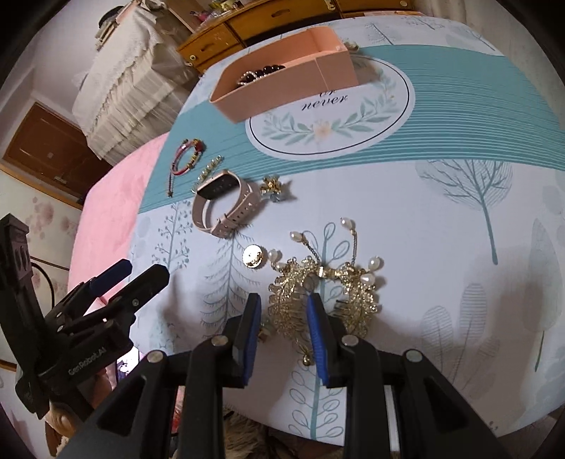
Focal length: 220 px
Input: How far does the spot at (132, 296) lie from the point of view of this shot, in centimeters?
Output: 11.5 centimeters from the camera.
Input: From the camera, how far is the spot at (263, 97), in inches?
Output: I'd say 8.2 inches.
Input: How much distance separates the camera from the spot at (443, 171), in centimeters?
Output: Estimated at 12.6 centimeters.
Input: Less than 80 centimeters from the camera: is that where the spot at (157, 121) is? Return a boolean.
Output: false
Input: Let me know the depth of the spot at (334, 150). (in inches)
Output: Its depth is about 6.8 inches.
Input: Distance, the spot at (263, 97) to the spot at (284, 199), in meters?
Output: Close to 0.138 meters.
